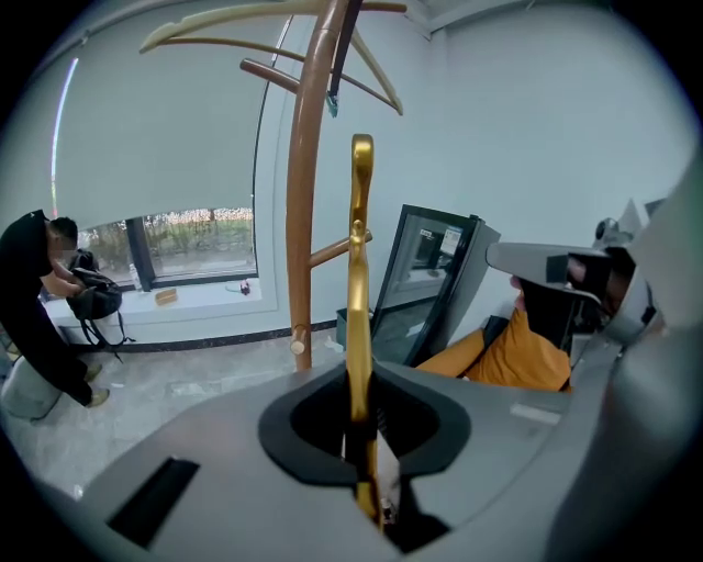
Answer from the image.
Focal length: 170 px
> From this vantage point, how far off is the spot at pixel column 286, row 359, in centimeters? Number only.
104.0
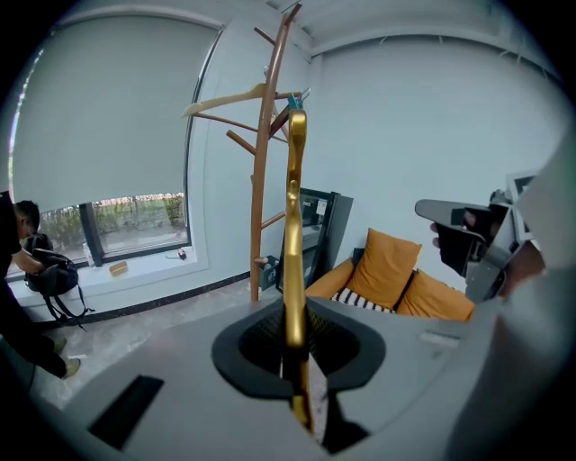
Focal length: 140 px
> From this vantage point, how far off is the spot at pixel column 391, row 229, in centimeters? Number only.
95.9
